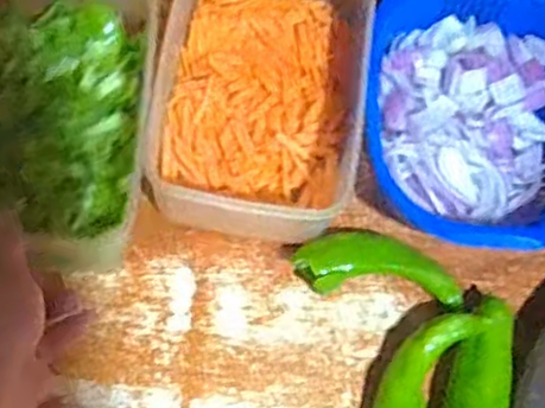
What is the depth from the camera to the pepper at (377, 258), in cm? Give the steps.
Edges: (291, 264), (458, 283)
True span across the line of sight ≈ 12.4 cm
Span in the image = √((458 - 291)² + (283 - 264)²) = 168 px
Focal length ≈ 780 px
Distance = focal length × true span / span in the image = 780 × 12.4 / 168 = 57.6 cm
